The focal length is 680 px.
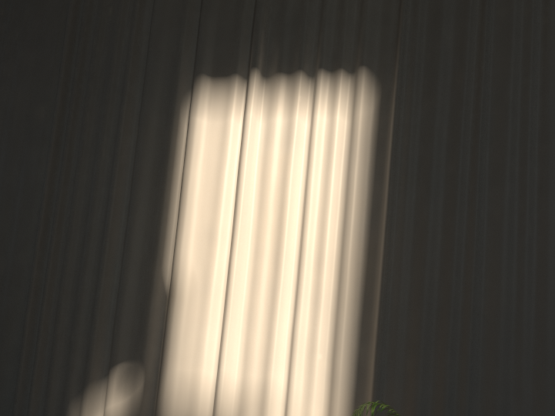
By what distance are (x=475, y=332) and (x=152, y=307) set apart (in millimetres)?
2928

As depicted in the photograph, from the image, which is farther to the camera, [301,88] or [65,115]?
[65,115]

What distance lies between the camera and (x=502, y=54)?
6219 mm

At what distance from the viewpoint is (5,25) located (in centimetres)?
784

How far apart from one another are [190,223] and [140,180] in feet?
2.36

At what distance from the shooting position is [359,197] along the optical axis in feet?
20.2

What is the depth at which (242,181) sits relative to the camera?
6428mm

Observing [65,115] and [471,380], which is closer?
[471,380]

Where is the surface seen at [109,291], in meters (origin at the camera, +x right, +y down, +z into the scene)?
(-1.66, 0.82, 6.59)

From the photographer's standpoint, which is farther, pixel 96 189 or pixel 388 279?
pixel 96 189

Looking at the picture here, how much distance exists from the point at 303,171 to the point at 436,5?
1854 mm

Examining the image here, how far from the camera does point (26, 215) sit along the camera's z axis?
7045 mm

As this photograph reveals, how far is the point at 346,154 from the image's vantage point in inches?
251

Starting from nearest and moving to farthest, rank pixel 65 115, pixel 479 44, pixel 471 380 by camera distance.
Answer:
pixel 471 380
pixel 479 44
pixel 65 115

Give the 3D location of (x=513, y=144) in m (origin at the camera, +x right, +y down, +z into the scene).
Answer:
(1.97, -0.51, 5.95)

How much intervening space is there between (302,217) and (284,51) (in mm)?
1631

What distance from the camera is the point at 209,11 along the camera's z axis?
7.08 m

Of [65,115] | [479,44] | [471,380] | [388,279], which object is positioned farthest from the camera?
[65,115]

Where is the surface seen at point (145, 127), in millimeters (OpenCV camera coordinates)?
(-1325, -796, 6919)

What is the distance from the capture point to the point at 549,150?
5839 millimetres

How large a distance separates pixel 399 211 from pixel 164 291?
2.32 meters

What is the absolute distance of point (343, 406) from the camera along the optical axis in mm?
5647

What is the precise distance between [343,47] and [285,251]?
1.97 m
